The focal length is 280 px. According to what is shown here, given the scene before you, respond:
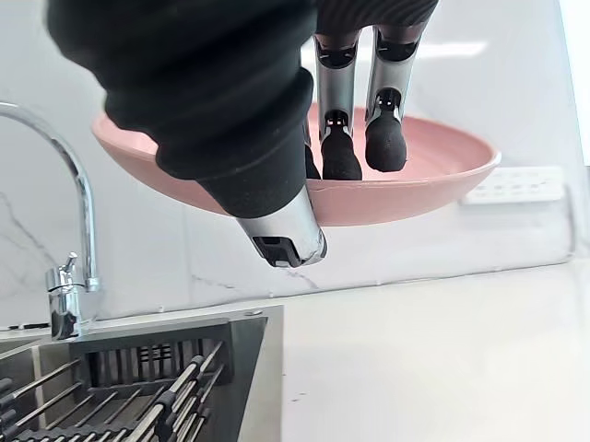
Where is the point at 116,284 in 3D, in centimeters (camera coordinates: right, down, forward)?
(-30.8, 9.4, 50.1)

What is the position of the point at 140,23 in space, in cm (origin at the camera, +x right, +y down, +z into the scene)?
(-1.8, -2.6, 3.4)

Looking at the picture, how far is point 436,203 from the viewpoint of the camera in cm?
12.3

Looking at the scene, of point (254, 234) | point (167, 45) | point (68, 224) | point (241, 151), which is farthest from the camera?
point (68, 224)

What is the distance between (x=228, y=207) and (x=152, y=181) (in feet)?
0.229

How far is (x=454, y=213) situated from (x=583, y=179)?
28.7cm

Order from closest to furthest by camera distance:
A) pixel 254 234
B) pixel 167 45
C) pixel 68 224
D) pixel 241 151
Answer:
pixel 167 45, pixel 241 151, pixel 254 234, pixel 68 224

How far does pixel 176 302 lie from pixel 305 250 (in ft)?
1.570

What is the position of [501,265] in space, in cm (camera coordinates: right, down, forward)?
(41.6, 6.6, 54.1)

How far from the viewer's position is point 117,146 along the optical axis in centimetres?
12.1

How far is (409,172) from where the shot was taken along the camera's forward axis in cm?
20.9

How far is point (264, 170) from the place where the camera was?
0.065 metres

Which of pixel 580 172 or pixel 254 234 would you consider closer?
pixel 254 234

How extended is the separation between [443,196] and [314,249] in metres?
0.063

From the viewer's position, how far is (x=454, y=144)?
0.681 feet

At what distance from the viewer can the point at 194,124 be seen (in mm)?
50

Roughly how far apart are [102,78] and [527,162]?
2.360 ft

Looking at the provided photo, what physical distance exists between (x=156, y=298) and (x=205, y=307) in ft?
0.294

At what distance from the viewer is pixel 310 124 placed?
0.884 ft

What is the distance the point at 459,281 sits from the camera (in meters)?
0.506

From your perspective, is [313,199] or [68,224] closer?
[313,199]

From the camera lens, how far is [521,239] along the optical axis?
1.796ft
